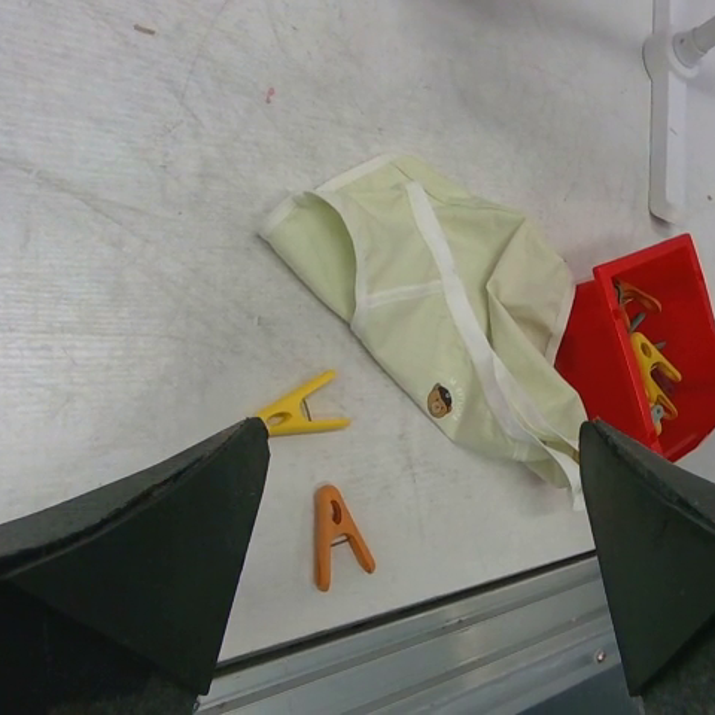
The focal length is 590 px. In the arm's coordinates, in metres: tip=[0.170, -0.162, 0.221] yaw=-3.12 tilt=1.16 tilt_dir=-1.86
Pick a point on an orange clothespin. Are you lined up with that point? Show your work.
Orange clothespin: pixel (337, 534)
Going straight down, the gripper lands at: (222, 448)
Gap right in the picture ~ 0.064 m
Gap up in the picture ~ -0.047 m
Picture right, in the arm's axes = (cos(yaw), sin(yaw)) = (cos(-3.12), sin(-3.12)) = (-1.000, -0.022)
Picture up, in the arm's axes = (-sin(yaw), cos(yaw)) = (0.022, -1.000)
Move = gap right * picture right + gap up * picture up = 0.064 * (-1.000, -0.022) + (-0.047) * (0.022, -1.000) = (-0.065, 0.046) m
Goal = tip + move = (0.170, -0.162) + (-0.065, 0.046) = (0.105, -0.116) m
Distance to move = sqrt((-0.065)**2 + 0.046**2) = 0.080 m
Lined up (within 0.02 m)? 0.080 >= 0.02, so no
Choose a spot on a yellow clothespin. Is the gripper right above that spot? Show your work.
Yellow clothespin: pixel (303, 411)
Going straight down, the gripper lands at: (222, 448)
Gap right in the picture ~ 0.041 m
Gap up in the picture ~ 0.022 m
Picture right, in the arm's axes = (cos(yaw), sin(yaw)) = (cos(-3.12), sin(-3.12)) = (-1.000, -0.022)
Picture up, in the arm's axes = (-sin(yaw), cos(yaw)) = (0.022, -1.000)
Move = gap right * picture right + gap up * picture up = 0.041 * (-1.000, -0.022) + 0.022 * (0.022, -1.000) = (-0.041, -0.023) m
Goal = tip + move = (0.170, -0.162) + (-0.041, -0.023) = (0.129, -0.185) m
Distance to move = sqrt((-0.041)**2 + (-0.023)**2) = 0.047 m
Lined up (within 0.02 m)? 0.047 >= 0.02, so no
